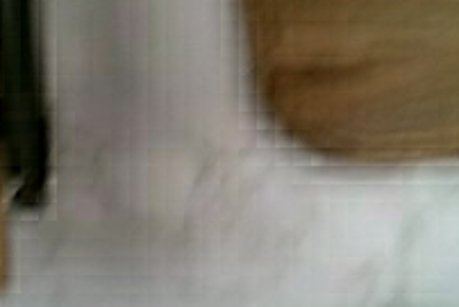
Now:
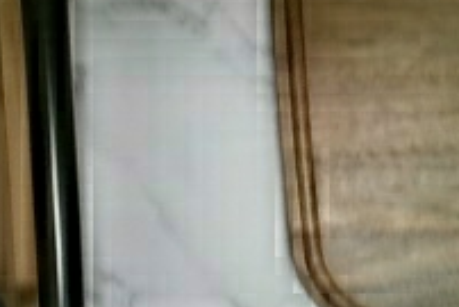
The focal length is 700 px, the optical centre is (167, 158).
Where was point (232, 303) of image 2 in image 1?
[201, 146]
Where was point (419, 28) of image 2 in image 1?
out of view
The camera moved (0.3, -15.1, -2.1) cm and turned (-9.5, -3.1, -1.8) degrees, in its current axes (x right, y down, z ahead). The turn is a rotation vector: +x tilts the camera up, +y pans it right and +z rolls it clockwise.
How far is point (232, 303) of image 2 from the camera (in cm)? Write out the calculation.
Same point in image 1: (201, 146)
Lens distortion: small
With the camera's turn undone = (201, 146) rotated by (9.5, 3.1, 1.8) degrees = (242, 30)
Shift in y = 30 - 303 = -273 px
Pixels from centre = 30 - 158 = -128 px
Depth = (focal length * move down - pixels from centre * move ahead) / shift = (700 * (-15.1) - (-128) * (-2.1)) / (-273) = (-10570 - 268.8) / (-273) = -10838.8 / (-273) = 39.7 cm
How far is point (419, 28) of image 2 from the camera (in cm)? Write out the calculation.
Same point in image 1: out of view, so can't triangulate
Depth by eye ~ 35.7 cm
